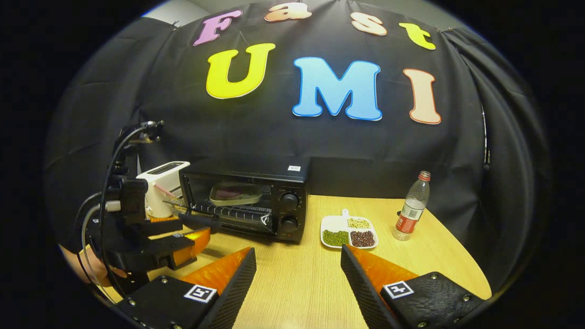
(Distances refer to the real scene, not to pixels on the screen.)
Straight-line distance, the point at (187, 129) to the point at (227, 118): 0.228 m.
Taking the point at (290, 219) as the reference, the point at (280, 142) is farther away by 0.292 m.
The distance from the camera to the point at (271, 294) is 0.220 m.
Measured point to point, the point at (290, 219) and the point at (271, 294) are 0.186 m apart.
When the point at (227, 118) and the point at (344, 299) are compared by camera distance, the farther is the point at (227, 118).
